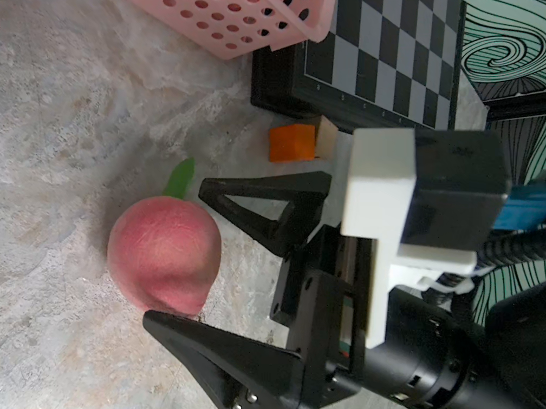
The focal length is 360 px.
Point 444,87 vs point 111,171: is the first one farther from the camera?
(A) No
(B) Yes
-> (B)
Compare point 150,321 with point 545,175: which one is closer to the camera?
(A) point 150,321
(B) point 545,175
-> (A)
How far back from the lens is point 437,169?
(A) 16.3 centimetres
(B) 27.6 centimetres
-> (A)
